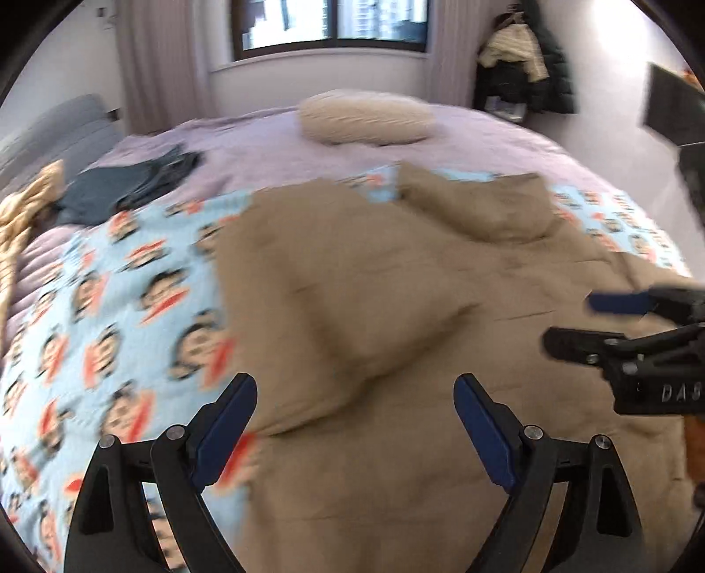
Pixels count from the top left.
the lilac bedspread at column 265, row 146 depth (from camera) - 0.597 m
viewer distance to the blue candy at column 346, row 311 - no blue candy visible
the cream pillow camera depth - 0.503 m
